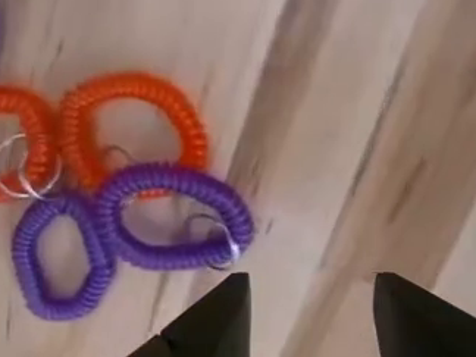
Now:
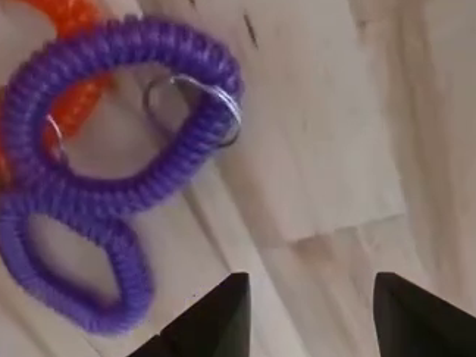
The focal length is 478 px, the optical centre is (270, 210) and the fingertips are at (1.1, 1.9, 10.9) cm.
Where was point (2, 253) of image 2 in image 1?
[20, 220]
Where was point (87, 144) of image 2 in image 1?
[137, 207]
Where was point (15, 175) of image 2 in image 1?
[84, 194]
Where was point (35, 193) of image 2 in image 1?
[86, 211]
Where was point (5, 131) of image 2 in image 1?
[105, 187]
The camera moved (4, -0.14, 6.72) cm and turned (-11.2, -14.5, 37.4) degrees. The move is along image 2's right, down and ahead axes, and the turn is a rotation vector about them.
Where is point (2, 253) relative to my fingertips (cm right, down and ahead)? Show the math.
Same point in image 1: (20, 220)
Lens distortion: small
Without the rotation = (20, 220) rotated by (11.2, 14.5, -37.4) degrees = (176, 235)
Disparity in x = 176 - 2 = 174 px
Pixels from centre = 176 - 270 = -94 px
Depth = (focal length · move right - pixels from centre · move ahead) / disparity = (478 · 4 - (-94) · 6.72) / 174 = (1912 - (-631.68)) / 174 = 2543.68 / 174 = 14.6 cm
Right of the camera = (x - centre x) · depth / focal length = (2 - 270) · 14.6 / 478 = -8.2 cm
Down from the camera = (y - centre y) · depth / focal length = (253 - 210) · 14.6 / 478 = 1.3 cm
Offset = (right, down, depth) - fingertips = (-8.2, 1.3, 14.6) - (1.1, 1.9, 10.9) = (-9.3, -0.6, 3.7) cm
Is that point where the fingertips would close? no
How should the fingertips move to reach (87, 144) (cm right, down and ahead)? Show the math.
Same point in image 1: (137, 207)
Lens distortion: small
Without the rotation = (137, 207) rotated by (11.2, 14.5, -37.4) degrees = (248, 162)
Disparity in x = 248 - 87 = 161 px
Pixels from centre = 248 - 270 = -22 px
Depth = (focal length · move right - pixels from centre · move ahead) / disparity = (478 · 4 - (-22) · 6.72) / 161 = (1912 - (-147.84)) / 161 = 2059.84 / 161 = 12.8 cm
Right of the camera = (x - centre x) · depth / focal length = (87 - 270) · 12.8 / 478 = -4.9 cm
Down from the camera = (y - centre y) · depth / focal length = (144 - 210) · 12.8 / 478 = -1.8 cm
Offset = (right, down, depth) - fingertips = (-4.9, -1.8, 12.8) - (1.1, 1.9, 10.9) = (-6.0, -3.7, 1.9) cm
Is that point where the fingertips would close? no
